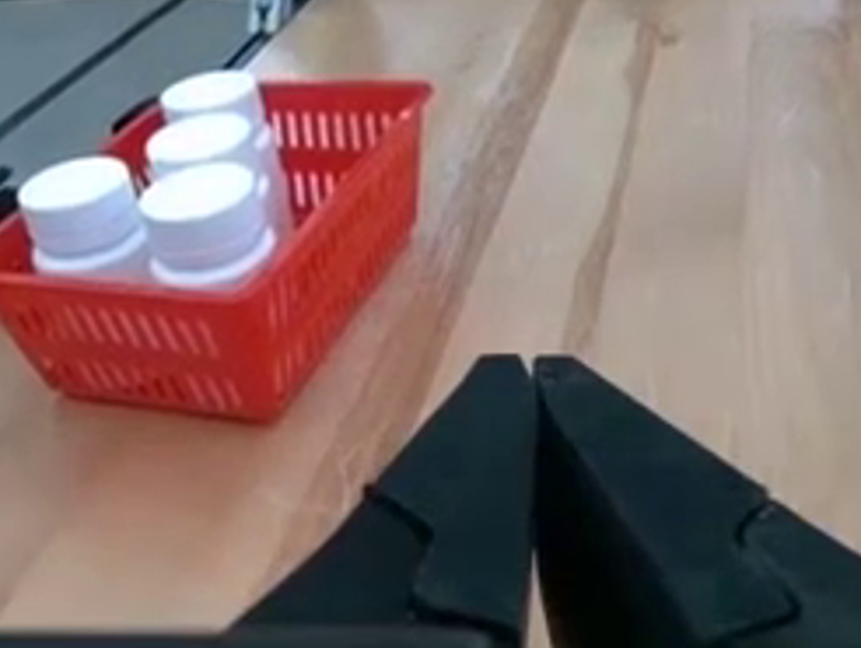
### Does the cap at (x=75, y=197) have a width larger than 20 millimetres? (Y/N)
Y.

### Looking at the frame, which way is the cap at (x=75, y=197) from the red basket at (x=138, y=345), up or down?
Up.

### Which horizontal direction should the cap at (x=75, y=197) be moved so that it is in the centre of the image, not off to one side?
Right.

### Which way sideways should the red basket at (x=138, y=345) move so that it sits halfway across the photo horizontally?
Right.

